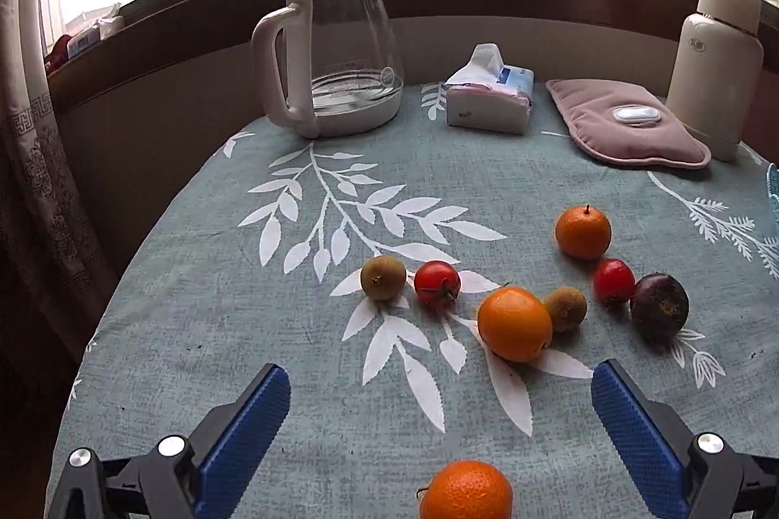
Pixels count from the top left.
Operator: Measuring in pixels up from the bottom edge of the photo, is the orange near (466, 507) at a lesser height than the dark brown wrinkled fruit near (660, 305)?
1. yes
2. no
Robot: 1. yes
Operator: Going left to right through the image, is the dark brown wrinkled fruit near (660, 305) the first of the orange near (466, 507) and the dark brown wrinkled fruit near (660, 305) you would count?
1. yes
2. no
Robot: 2. no
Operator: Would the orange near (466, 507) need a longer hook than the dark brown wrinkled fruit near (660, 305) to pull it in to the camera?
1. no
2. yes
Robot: 1. no
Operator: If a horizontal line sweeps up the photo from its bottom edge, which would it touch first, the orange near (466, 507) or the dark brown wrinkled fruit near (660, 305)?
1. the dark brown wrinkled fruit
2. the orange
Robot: 2. the orange
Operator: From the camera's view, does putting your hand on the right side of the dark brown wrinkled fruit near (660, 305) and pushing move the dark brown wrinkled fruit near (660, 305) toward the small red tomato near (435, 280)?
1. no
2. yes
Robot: 2. yes
